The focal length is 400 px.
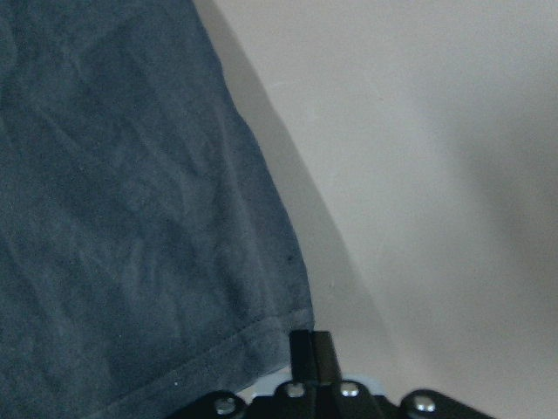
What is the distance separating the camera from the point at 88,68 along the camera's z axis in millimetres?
210

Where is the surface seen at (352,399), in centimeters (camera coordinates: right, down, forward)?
(1.8, 4.9, 10.3)

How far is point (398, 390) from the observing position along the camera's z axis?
0.201 m

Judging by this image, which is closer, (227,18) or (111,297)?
(111,297)

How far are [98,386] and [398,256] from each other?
0.518 feet

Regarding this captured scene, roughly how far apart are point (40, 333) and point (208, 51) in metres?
0.162

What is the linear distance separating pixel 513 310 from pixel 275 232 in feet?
0.415

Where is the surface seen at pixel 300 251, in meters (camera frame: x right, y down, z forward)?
(0.010, 0.022, 0.201)

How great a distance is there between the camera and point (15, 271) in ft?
0.637

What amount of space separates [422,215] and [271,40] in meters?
0.123

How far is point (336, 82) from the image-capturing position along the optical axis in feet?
0.706

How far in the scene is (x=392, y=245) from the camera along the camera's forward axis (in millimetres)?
208

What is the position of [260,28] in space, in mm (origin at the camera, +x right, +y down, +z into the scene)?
(-11, -97, 218)

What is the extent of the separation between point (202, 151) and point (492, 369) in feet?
0.597

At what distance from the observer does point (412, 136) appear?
212mm

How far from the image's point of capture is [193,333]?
19.3 cm

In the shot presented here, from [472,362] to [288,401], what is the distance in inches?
5.51

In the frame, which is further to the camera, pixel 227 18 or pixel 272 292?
pixel 227 18

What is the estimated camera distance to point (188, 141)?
203 millimetres

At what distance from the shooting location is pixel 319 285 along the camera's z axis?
0.674 feet
